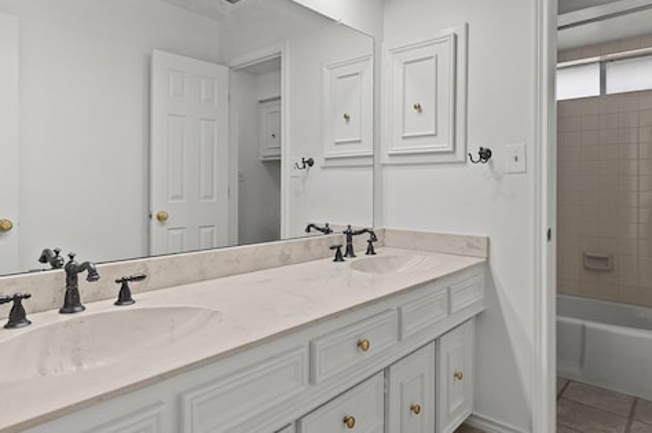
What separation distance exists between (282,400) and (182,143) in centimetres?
90

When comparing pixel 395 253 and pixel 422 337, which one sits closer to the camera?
pixel 422 337

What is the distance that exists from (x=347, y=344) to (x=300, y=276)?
45 cm

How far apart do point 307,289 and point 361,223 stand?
89 centimetres

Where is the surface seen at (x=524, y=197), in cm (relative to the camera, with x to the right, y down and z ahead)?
(85, -9, 198)

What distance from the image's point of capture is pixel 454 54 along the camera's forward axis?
2.14 meters

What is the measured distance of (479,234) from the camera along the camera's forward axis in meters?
2.12

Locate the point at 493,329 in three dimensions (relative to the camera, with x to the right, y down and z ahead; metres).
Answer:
(0.75, 0.51, 2.11)

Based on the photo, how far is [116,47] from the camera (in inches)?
51.4

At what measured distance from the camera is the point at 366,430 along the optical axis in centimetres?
138

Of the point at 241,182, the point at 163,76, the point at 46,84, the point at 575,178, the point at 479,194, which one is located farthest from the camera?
the point at 575,178

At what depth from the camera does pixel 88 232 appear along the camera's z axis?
1.28 m

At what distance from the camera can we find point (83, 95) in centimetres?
124

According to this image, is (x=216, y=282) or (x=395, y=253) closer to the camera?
(x=216, y=282)

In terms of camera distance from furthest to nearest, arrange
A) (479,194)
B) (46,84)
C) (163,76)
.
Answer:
1. (479,194)
2. (163,76)
3. (46,84)

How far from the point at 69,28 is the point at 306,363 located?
1125 millimetres

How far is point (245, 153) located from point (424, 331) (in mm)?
957

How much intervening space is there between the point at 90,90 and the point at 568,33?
3.11m

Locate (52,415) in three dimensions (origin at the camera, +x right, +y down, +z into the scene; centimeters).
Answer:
(-41, 30, 66)

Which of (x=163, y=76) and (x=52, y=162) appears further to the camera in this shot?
(x=163, y=76)

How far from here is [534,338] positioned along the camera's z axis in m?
2.00

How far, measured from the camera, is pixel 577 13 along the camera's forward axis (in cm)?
259

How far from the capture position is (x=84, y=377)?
77 centimetres
